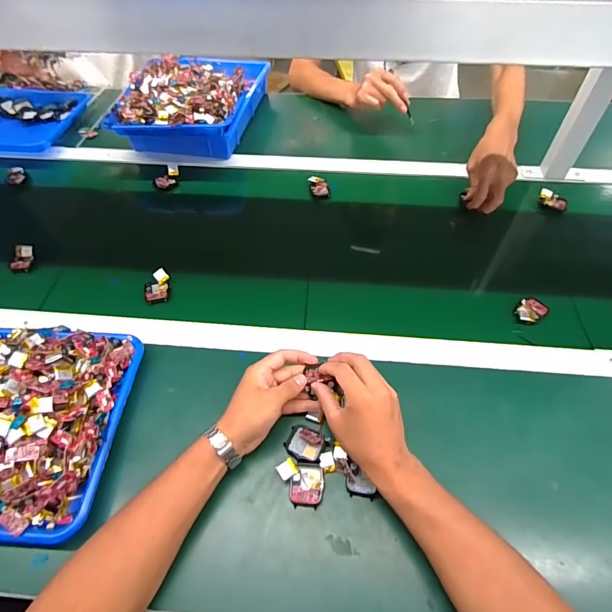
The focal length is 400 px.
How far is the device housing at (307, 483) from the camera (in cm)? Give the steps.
Edge pixels: (307, 464), (307, 506)
Physical size ≈ 4.9 cm
Apparent size = 506 - 464 = 42 px
Depth = focal length * physical size / apparent size = 400 * 4.9 / 42 = 46.7 cm
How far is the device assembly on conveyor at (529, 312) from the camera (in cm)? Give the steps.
Edge pixels: (513, 310), (549, 310)
Physical size ≈ 5.4 cm
Apparent size = 549 - 513 = 36 px
Depth = focal length * physical size / apparent size = 400 * 5.4 / 36 = 60.0 cm
